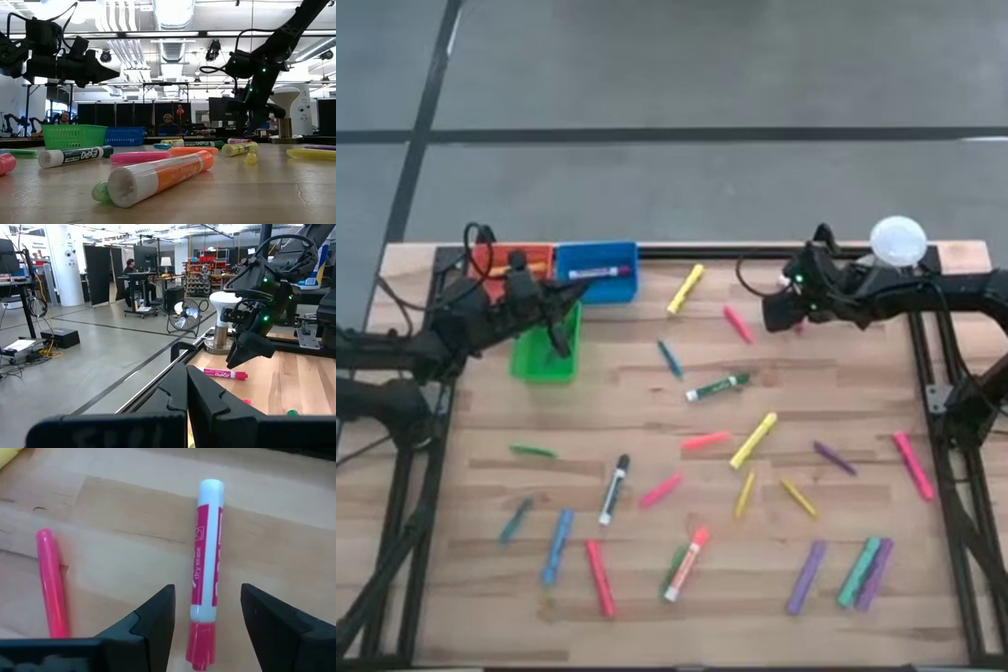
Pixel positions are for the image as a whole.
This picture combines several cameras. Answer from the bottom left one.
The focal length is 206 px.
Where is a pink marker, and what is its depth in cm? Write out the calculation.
Location: (204, 567)
Edge pixels: (192, 574), (217, 575)
Size in the image = sqrt((217 - 192)^2 + (575 - 574)^2) = 25 px
Physical size: about 1.6 cm
Distance from the camera = focal length * physical size / size in the image = 206 * 1.6 / 25 = 13.2 cm
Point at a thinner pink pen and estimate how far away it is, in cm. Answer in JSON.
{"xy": [51, 581], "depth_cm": 14.3}
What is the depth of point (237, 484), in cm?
15.3
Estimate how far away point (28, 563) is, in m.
0.16
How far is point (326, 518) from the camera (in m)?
0.14
